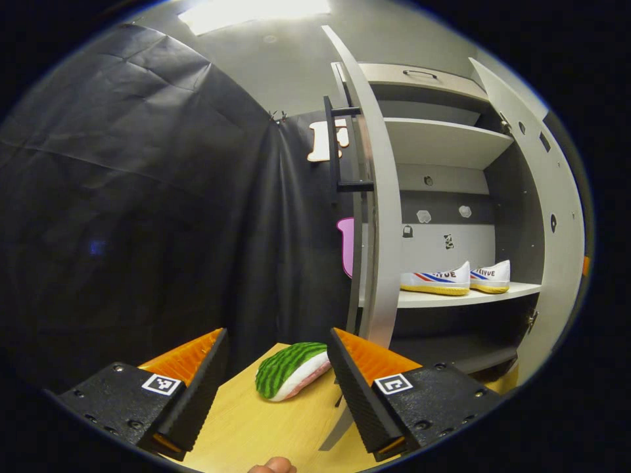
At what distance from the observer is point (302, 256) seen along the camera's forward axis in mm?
1070

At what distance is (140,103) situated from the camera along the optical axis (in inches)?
10.58

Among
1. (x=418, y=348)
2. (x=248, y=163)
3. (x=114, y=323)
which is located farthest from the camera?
(x=248, y=163)

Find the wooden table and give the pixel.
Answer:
[238,426]

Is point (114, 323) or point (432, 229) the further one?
point (432, 229)

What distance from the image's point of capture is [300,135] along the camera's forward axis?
1141 millimetres

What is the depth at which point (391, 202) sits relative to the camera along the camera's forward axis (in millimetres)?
137

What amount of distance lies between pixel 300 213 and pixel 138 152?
854mm

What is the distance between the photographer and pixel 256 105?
34.44 inches

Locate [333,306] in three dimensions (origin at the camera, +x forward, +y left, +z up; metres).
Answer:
(1.011, -0.102, -0.399)

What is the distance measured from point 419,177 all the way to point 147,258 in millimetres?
817

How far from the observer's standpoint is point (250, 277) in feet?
2.63

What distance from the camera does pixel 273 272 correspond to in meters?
1.00

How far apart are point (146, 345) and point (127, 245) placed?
266 mm

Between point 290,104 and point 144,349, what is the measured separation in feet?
5.27

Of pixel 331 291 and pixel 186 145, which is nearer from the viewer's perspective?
pixel 186 145

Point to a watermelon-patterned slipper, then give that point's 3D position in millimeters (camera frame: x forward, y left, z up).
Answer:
[292, 370], at (367, 35, -330)

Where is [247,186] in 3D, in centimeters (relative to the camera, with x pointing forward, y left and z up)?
(80.0, 27.1, 23.5)

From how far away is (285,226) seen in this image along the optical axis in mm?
1105
